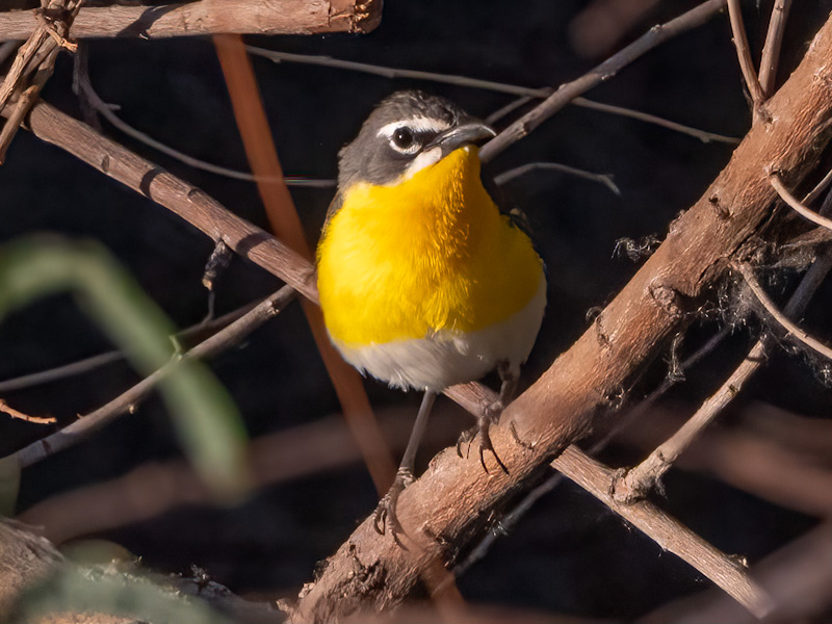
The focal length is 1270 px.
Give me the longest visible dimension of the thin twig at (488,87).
15.6 centimetres.
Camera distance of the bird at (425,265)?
33.5 centimetres.
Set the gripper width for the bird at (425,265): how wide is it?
6.0 centimetres.
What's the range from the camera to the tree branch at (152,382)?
37.1 centimetres.
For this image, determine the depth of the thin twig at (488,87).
40.3 centimetres.
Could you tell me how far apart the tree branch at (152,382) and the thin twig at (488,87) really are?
14.0 centimetres.
